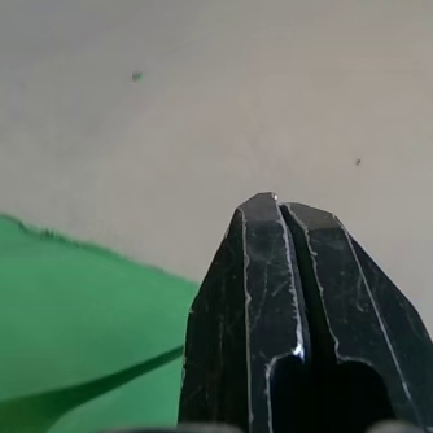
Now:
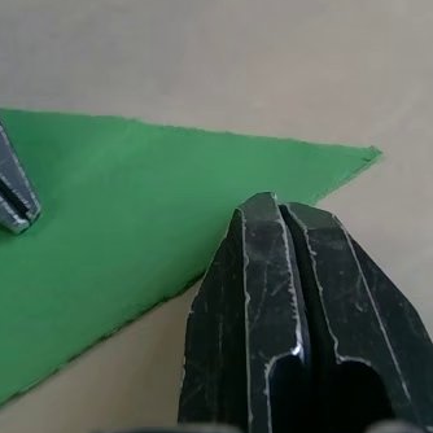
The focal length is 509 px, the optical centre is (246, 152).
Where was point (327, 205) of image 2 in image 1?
hidden
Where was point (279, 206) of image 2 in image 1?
on the gripper
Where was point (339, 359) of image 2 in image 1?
on the gripper
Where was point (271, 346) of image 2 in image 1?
on the gripper
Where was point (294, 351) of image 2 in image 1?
on the gripper
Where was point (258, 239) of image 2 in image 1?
on the gripper
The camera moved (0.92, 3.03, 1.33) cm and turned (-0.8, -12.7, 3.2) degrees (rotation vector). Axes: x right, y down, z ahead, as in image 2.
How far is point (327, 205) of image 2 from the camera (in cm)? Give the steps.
Match in image 1: hidden, so can't triangulate
Estimated depth ≈ 10.9 cm
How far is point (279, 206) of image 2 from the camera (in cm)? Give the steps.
Match in image 1: it moves with the camera, so can't triangulate
Estimated depth ≈ 9.2 cm
